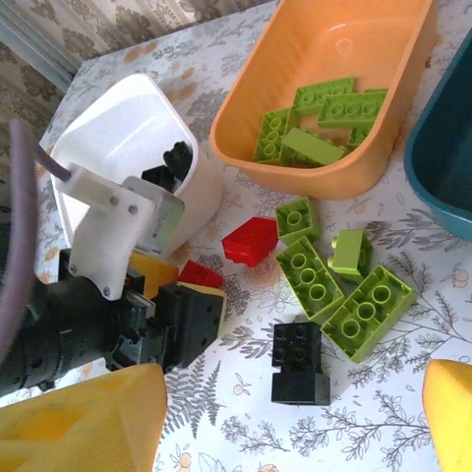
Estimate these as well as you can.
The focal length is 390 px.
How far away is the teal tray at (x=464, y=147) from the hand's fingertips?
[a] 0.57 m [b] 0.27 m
b
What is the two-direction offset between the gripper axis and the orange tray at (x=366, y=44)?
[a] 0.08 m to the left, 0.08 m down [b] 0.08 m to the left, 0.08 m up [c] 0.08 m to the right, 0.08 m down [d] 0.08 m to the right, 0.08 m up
d
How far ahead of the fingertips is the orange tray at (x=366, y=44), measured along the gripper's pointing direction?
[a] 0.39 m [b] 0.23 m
a
